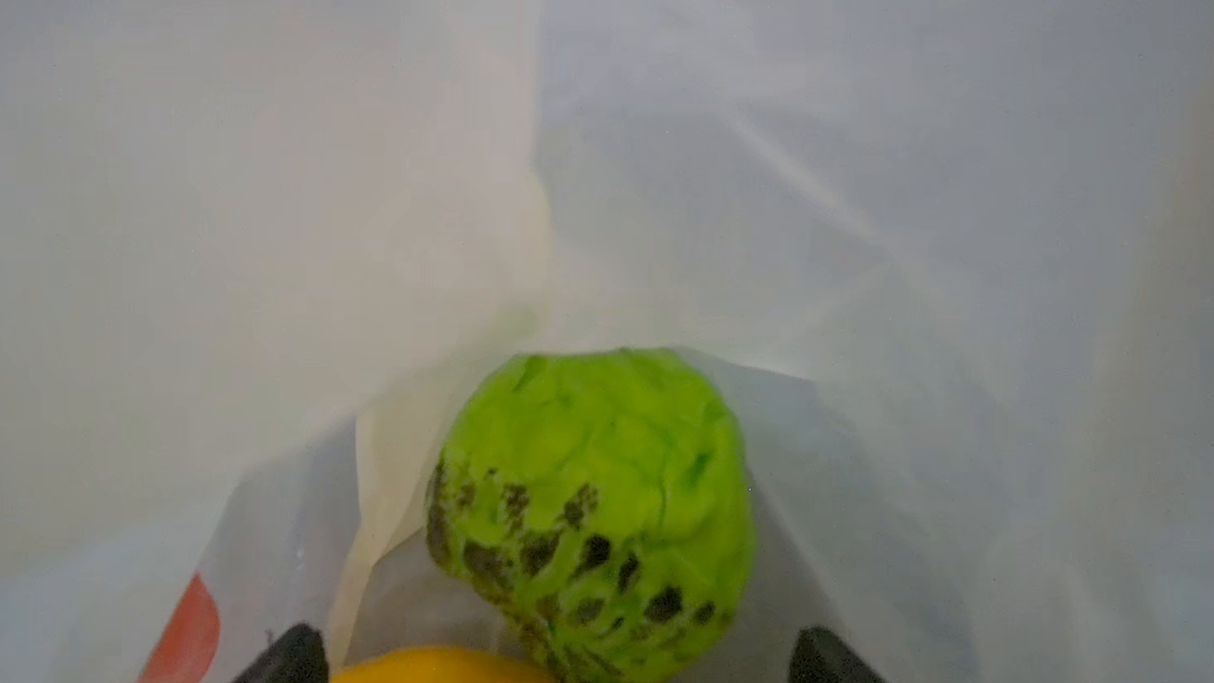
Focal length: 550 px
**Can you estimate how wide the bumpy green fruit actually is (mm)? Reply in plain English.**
To grasp the bumpy green fruit, the gripper must open about 75 mm.

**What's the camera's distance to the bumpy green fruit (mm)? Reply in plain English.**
The camera is separated from the bumpy green fruit by 111 mm.

